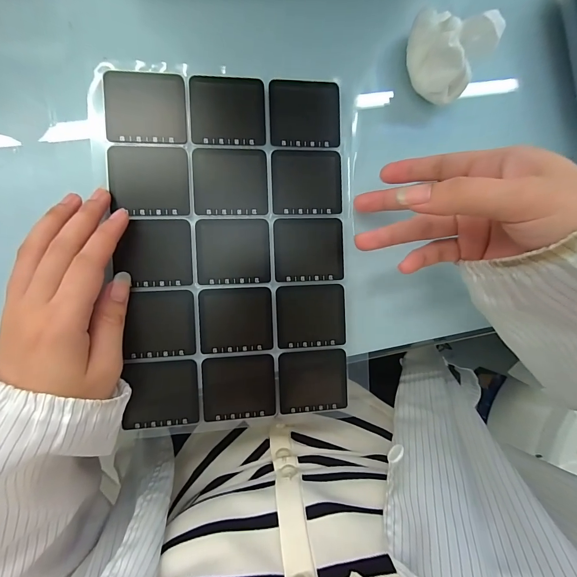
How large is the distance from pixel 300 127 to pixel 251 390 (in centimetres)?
21.0

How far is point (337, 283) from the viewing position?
0.867 feet

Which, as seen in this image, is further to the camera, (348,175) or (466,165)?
(348,175)

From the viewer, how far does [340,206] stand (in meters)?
0.26

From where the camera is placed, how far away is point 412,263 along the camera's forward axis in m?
0.22

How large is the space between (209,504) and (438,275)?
27.1cm

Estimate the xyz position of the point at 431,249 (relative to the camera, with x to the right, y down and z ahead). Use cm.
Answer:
(9.8, -2.7, 22.2)

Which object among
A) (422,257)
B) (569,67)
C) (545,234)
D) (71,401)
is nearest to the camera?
(545,234)

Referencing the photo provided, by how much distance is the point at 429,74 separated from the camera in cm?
25.1

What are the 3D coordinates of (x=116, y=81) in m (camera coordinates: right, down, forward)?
(-0.124, -0.149, 0.234)

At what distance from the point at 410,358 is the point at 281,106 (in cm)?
32.3

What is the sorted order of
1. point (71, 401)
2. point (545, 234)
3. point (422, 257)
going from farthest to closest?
point (422, 257), point (71, 401), point (545, 234)

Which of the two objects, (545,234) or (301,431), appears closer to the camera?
(545,234)

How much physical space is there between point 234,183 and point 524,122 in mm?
298

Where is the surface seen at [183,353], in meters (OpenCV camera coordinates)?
(-0.079, 0.050, 0.247)

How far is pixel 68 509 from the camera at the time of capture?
0.24 metres

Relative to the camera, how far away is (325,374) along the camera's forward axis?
267mm

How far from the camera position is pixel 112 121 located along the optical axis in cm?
23.5

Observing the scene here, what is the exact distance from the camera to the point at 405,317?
27.5 cm

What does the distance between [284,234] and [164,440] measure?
28.3 centimetres

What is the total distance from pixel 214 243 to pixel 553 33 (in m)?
0.34

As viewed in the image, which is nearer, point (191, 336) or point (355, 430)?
point (191, 336)

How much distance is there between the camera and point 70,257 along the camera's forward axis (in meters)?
0.20
